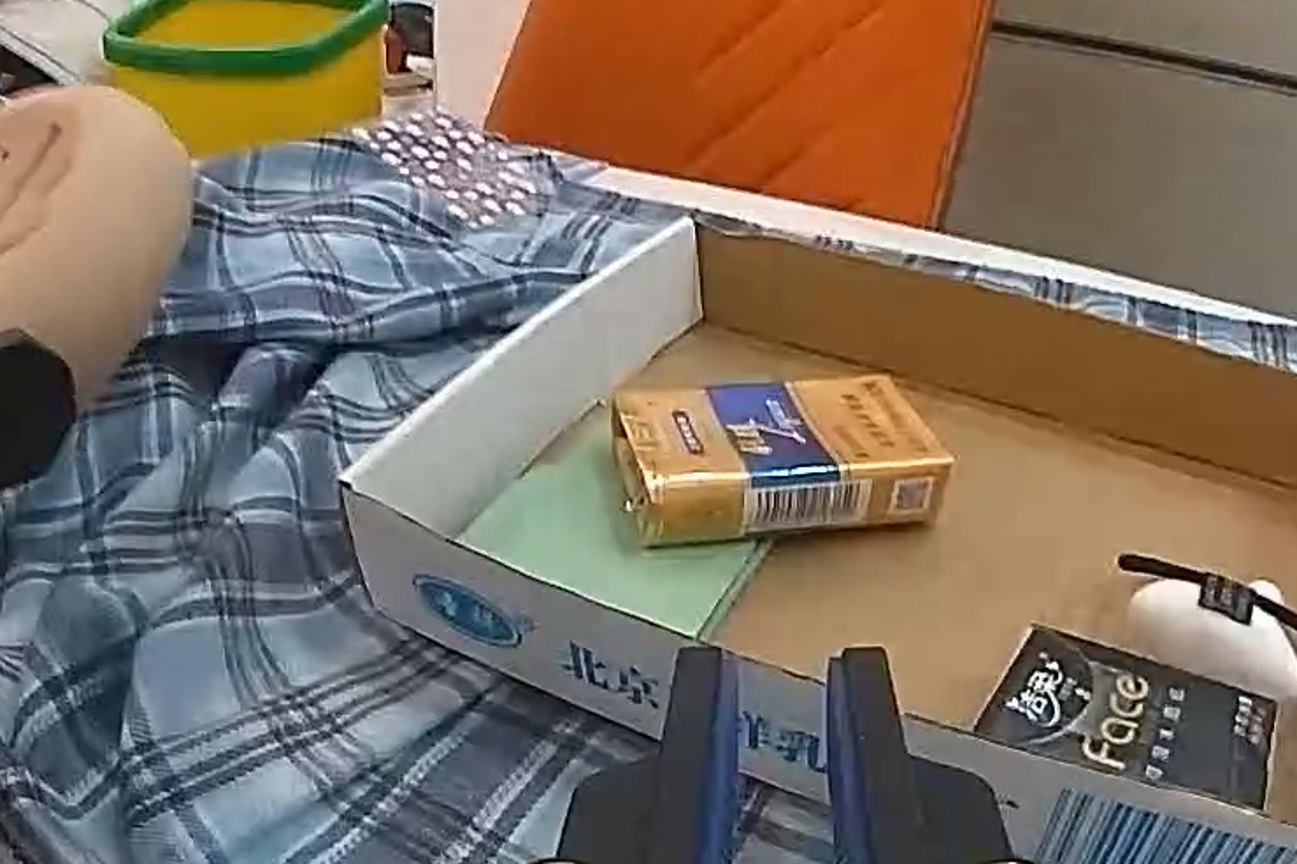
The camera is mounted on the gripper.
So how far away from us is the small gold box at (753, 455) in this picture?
Approximately 11.3 inches
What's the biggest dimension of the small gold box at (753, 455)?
Approximately 3.5 inches
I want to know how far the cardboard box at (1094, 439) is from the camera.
Approximately 13.7 inches
